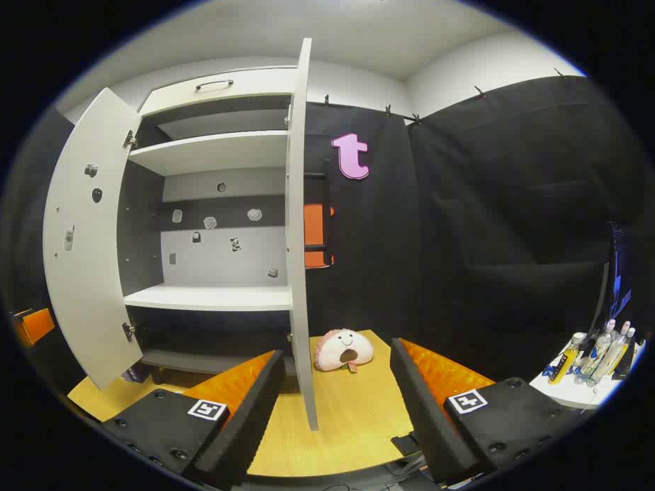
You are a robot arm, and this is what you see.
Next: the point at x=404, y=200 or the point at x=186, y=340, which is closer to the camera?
The point at x=186, y=340
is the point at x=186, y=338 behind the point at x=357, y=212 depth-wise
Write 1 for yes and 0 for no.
0
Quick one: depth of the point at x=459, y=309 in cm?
~92.8 centimeters
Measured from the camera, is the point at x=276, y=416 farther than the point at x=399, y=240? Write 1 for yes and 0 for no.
0
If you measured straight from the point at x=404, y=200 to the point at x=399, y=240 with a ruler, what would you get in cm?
~25.0 centimeters
